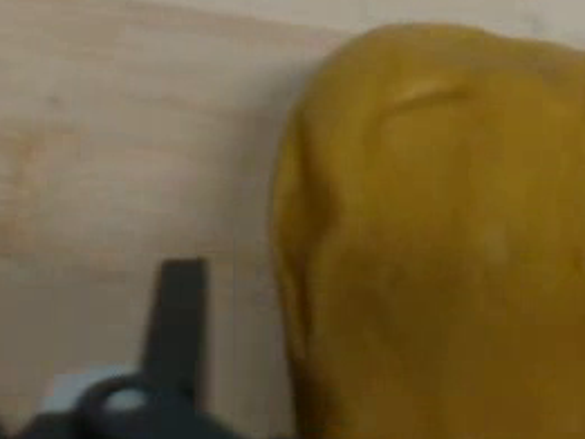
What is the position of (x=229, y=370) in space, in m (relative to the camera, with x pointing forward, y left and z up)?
(0.220, 0.010, -0.024)

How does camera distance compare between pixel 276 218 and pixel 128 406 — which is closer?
pixel 128 406

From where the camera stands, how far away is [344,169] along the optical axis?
0.206 m

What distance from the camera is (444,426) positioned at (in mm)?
191

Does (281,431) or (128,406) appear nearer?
(128,406)

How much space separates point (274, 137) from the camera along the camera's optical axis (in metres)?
0.229

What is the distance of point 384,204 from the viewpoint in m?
0.203

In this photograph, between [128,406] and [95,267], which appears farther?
[95,267]

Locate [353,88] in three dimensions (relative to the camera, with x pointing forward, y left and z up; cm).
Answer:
(21.1, -0.9, 2.1)

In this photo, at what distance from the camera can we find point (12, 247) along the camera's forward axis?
0.227 meters

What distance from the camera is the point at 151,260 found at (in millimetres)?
225

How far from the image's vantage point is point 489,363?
0.194 metres

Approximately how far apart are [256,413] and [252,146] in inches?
1.75

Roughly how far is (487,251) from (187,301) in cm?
5.2

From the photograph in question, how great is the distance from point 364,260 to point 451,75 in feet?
0.111

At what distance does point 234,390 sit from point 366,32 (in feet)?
0.213

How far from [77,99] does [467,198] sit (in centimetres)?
7.2

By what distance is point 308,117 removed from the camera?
0.213m

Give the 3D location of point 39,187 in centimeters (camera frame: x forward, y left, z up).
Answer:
(22.9, 4.3, 0.6)

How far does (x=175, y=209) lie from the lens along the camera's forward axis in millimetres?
227

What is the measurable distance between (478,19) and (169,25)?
0.176 feet
